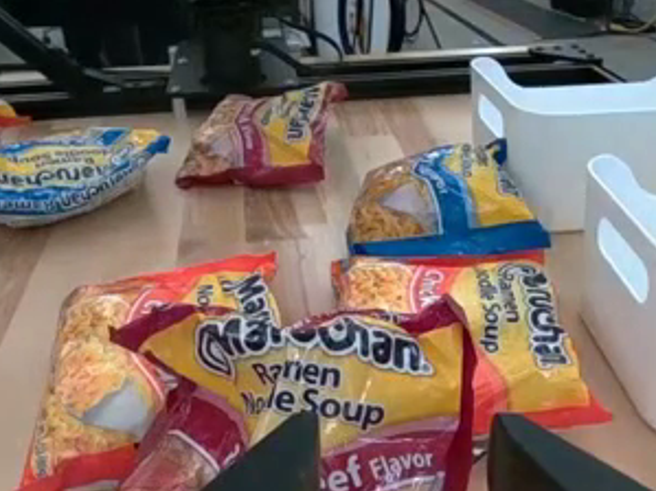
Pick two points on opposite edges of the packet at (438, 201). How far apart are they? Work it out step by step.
True size ≈ 10.0 cm
Endpoints: (351, 209), (522, 195)
Size in the image = √((522 - 351)² + (209 - 195)²) = 172 px
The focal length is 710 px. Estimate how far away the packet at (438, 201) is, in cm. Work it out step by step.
Depth = focal length · true size / size in the image = 710 · 10.0 / 172 = 41.3 cm
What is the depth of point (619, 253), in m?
0.328
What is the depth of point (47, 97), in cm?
70.8
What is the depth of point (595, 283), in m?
0.353
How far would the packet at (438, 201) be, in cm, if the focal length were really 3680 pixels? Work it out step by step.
Depth = focal length · true size / size in the image = 3680 · 10.0 / 172 = 214.0 cm
